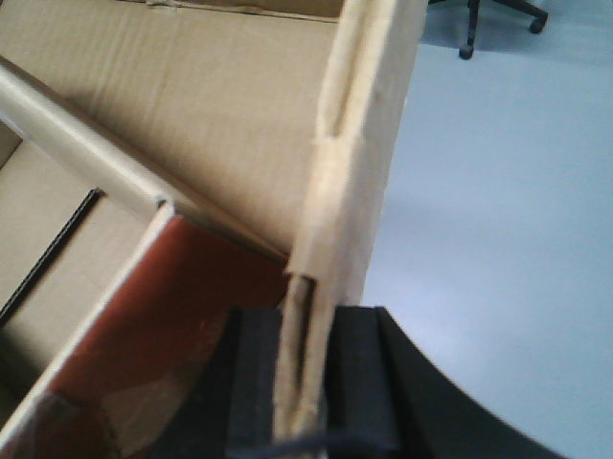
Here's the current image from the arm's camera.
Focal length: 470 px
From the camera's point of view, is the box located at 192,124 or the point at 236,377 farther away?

Ranking the point at 236,377 and the box located at 192,124 by depth, the farther comes out as the box located at 192,124.

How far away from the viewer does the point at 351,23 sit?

From where the picture was taken, the point at 351,23 is about 4.7 in away.

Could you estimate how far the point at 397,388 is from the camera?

The point at 397,388 sits 3.3 in from the camera.

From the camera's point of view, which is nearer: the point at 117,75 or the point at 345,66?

Comparing the point at 117,75 and the point at 345,66, the smaller distance from the camera belongs to the point at 345,66.

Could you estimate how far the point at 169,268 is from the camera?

Judging by eye, the point at 169,268 is 7.1 in from the camera.

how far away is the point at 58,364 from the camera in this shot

The picture puts the point at 58,364 at a depth of 6.4 in.

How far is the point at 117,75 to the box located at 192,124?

A straight line from the point at 117,75 to the box located at 192,124 would be 2.8 in long.

